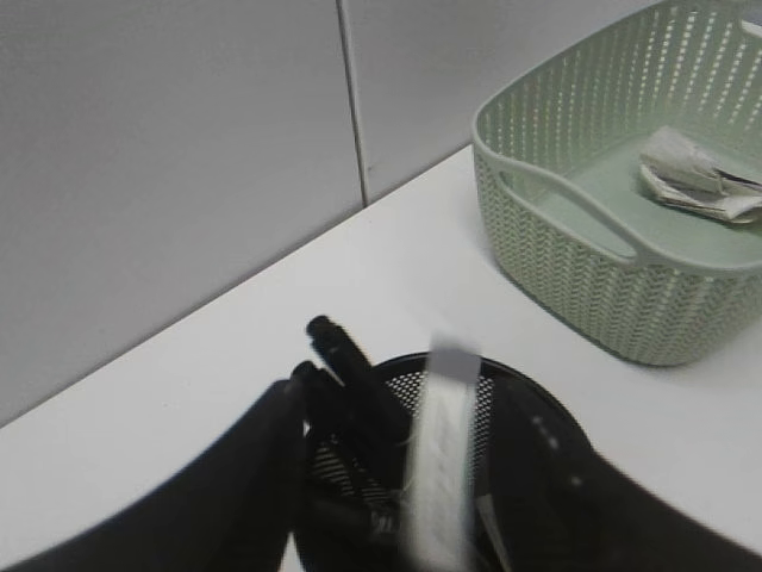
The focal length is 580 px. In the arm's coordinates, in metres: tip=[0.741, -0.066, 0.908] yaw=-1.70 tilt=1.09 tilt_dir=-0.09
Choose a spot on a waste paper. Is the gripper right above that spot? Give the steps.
Waste paper: pixel (697, 179)
Where the gripper would land: (405, 535)
Error right in the image ≈ 0.168 m
Error up in the image ≈ 0.206 m
Image right, in the arm's axes = (cos(yaw), sin(yaw)) = (cos(-1.70), sin(-1.70)) = (-0.129, -0.992)
Image up, in the arm's axes = (-sin(yaw), cos(yaw)) = (0.992, -0.129)
Move = error right · image right + error up · image up = 0.168 · (-0.129, -0.992) + 0.206 · (0.992, -0.129) = (0.183, -0.193) m
Goal = tip + move = (0.741, -0.066) + (0.183, -0.193) = (0.924, -0.259) m
Length of the move = √(0.183² + (-0.193)²) = 0.266 m
Lined up (within 0.02 m)? 0.266 ≥ 0.02, so no
